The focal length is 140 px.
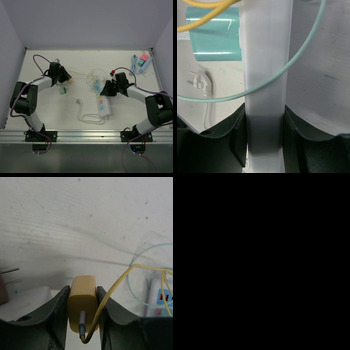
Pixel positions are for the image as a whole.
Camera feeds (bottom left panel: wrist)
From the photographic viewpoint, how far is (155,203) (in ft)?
0.88

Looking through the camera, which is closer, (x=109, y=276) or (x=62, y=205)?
(x=62, y=205)

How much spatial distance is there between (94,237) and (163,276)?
18.2 cm

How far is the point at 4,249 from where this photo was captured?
14.6 centimetres

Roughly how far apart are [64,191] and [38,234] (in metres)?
0.06

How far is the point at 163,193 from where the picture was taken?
27.7 cm

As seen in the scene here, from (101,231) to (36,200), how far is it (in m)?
0.10

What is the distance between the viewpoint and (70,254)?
0.19m

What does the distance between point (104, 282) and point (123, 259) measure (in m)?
0.06

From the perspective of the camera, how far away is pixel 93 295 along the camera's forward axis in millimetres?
112

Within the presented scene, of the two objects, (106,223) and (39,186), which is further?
(106,223)

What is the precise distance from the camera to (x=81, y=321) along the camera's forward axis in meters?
0.10

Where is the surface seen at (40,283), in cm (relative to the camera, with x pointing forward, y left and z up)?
(17.2, 5.6, -2.4)

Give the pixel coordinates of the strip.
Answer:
[170, 297]

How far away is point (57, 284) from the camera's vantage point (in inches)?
7.27

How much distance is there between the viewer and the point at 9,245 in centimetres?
14.8

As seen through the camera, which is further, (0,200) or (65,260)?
(65,260)

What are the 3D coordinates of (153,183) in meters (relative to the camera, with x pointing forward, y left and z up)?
(0.256, -0.126, 0.149)

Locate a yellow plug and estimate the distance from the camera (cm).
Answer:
(82,301), 11.2 cm
